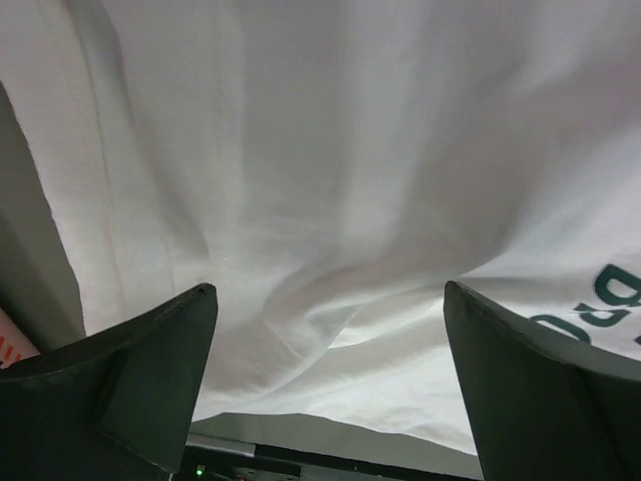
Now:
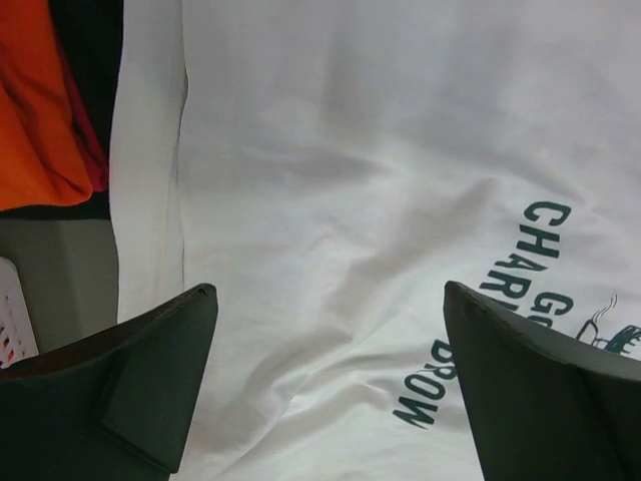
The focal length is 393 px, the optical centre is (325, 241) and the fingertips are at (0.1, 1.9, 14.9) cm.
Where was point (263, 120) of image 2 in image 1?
out of view
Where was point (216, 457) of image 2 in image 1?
[224, 396]
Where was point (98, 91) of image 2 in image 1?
out of view
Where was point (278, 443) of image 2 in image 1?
[313, 381]
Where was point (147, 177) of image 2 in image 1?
out of view
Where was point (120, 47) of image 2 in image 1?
out of view
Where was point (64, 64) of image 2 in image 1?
out of view
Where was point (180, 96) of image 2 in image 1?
out of view
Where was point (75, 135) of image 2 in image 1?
out of view
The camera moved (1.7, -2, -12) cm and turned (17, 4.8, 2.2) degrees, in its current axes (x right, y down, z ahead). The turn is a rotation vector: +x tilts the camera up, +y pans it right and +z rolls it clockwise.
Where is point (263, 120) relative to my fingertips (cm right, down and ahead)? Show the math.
In image 1: out of view, so can't triangulate
Depth by eye ≈ 18.9 cm
Right of the camera = (x − centre x) × depth / focal length = (263 − 325) × 18.9 / 393 = -3.0 cm
Down from the camera = (y − centre y) × depth / focal length = (120 − 241) × 18.9 / 393 = -5.8 cm
Offset = (right, down, depth) − fingertips = (-3.0, -5.8, 18.9) − (0.1, 1.9, 14.9) = (-3.1, -7.7, 4.0) cm
Between the fingers? no
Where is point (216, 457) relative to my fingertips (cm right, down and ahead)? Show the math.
In image 1: (224, 396)
Lens distortion: small
Without the rotation = (224, 396) rotated by (-17, -4.8, -2.2) degrees = (174, 567)
Disparity in y = 567 − 457 = 110 px
Pixels from centre = 567 − 241 = 326 px
Depth = (focal length × move down − pixels from centre × move ahead) / disparity = (393 × (-2) − 326 × (-12)) / 110 = (-786 − (-3912)) / 110 = 3126 / 110 = 28.4 cm
Right of the camera ≈ -8.0 cm
Down from the camera ≈ 15.8 cm
Offset = (right, down, depth) − fingertips = (-8.0, 15.8, 28.4) − (0.1, 1.9, 14.9) = (-8.1, 13.9, 13.5) cm
Between the fingers? no
